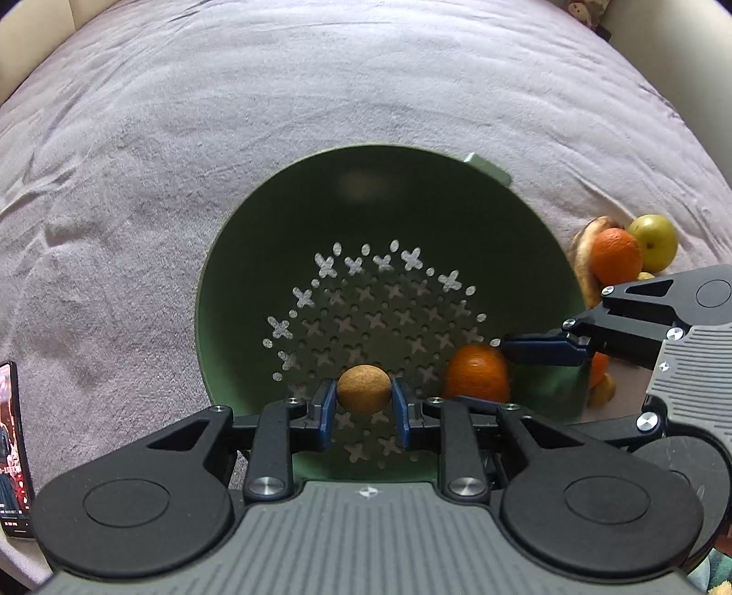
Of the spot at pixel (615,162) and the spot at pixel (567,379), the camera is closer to the spot at pixel (567,379).
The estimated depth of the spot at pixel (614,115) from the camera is 41 centimetres.
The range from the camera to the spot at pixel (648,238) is 24 centimetres.
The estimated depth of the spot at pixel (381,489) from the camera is 6 centimetres.
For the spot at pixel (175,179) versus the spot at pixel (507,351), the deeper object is the spot at pixel (175,179).
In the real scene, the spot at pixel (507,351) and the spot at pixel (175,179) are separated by 30 centimetres, point to point.
